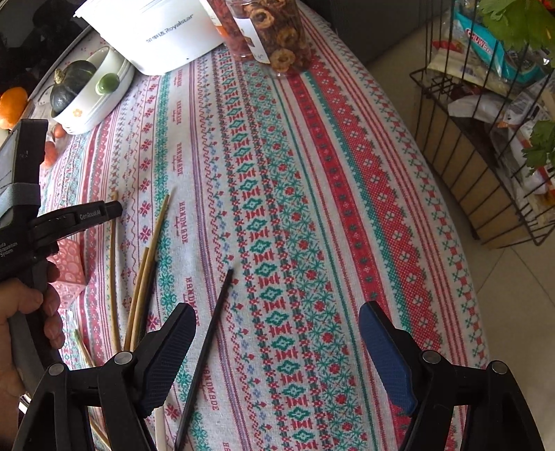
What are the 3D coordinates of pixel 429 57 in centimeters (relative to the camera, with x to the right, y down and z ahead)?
(21.7, -25.4, 25.6)

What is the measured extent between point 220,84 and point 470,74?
30.8 centimetres

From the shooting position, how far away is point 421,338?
0.139 meters

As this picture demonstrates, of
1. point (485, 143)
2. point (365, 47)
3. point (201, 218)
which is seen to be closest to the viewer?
point (201, 218)

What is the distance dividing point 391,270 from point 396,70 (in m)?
0.627

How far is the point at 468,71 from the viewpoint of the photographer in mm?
199

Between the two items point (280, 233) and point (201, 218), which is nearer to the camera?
point (280, 233)

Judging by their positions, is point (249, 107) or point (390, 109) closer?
point (390, 109)

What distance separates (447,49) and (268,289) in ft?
1.231

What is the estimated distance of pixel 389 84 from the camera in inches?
20.32

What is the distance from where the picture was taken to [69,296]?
0.769ft

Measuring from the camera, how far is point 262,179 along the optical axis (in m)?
0.208

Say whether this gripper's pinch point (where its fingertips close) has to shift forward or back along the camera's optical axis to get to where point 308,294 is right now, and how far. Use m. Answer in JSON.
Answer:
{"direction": "forward", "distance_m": 0.044}

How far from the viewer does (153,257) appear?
0.220 meters

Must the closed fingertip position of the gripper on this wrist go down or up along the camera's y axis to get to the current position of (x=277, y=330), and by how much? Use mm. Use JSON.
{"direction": "down", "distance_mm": 32}

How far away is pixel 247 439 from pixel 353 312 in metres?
0.132

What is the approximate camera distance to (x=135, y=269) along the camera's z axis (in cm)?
22.5

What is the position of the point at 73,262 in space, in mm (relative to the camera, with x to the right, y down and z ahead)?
(-255, 36, 241)

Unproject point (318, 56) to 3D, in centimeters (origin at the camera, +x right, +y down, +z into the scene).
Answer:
(4.4, -19.6, 23.2)

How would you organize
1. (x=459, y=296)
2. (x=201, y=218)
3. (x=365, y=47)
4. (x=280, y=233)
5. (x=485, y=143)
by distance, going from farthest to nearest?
(x=365, y=47)
(x=485, y=143)
(x=201, y=218)
(x=280, y=233)
(x=459, y=296)

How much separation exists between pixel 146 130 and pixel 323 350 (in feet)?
1.019

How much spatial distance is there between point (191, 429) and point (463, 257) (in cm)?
25.9

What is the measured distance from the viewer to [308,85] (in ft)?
0.735

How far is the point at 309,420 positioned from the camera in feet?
0.473

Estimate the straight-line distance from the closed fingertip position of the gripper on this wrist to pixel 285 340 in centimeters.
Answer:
5.5

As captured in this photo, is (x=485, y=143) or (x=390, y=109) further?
(x=485, y=143)

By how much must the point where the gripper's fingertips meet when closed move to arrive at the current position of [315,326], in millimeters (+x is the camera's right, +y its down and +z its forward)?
(24, 27, 36)
